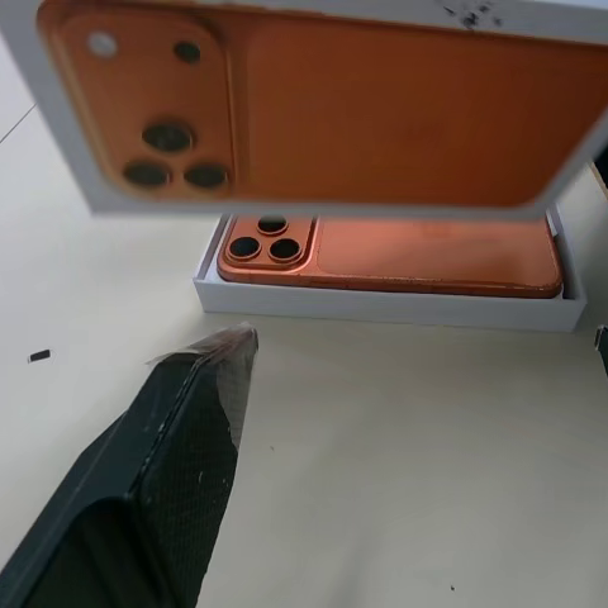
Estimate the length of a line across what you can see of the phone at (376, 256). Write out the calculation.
True span ≈ 16.0 cm
Edges: (219, 255), (557, 258)
Apparent span = √((557 - 219)² + (258 - 255)²) = 338 px
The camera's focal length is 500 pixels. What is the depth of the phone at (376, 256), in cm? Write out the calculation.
Depth = focal length × true span / apparent span = 500 × 16.0 / 338 = 23.7 cm
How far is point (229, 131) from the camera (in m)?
0.141
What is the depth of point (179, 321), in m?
0.235
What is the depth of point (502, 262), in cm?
23.6
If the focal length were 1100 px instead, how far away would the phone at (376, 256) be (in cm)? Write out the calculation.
Depth = focal length × true span / apparent span = 1100 × 16.0 / 338 = 52.1 cm
